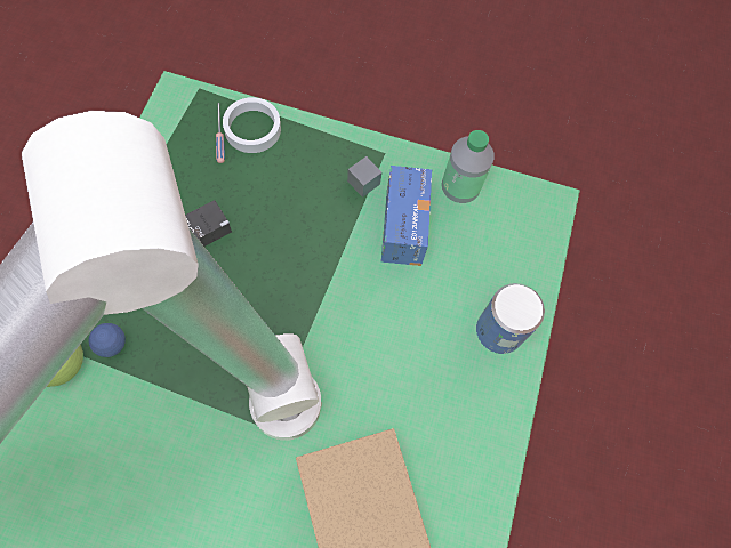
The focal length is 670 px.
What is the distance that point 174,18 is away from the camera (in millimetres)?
2274

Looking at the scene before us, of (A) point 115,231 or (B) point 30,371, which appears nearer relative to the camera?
(A) point 115,231

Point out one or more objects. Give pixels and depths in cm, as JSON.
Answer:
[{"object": "box", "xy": [407, 216], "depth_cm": 99.5}, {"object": "can", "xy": [509, 317], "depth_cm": 90.6}, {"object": "block", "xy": [364, 176], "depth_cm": 105.7}]

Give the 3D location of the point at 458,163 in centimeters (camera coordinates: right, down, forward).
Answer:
(14.1, -16.7, 100.6)

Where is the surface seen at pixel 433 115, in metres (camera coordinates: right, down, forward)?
(0.223, -0.518, 2.181)

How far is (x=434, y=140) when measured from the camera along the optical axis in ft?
7.035

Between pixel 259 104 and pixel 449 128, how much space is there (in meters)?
1.155

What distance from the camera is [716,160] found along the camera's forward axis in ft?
7.132

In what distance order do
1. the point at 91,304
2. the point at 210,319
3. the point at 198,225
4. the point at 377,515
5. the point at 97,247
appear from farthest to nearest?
the point at 198,225
the point at 377,515
the point at 210,319
the point at 91,304
the point at 97,247

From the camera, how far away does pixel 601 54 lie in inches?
91.14

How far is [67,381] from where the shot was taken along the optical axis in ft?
3.119

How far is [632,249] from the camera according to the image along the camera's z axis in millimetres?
2034

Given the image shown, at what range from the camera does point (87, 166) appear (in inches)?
12.98

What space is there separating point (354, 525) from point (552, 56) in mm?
1932

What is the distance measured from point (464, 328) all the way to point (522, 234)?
191mm

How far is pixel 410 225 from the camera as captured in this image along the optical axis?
38.95 inches

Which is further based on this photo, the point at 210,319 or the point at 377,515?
the point at 377,515

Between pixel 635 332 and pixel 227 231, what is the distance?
1.362m
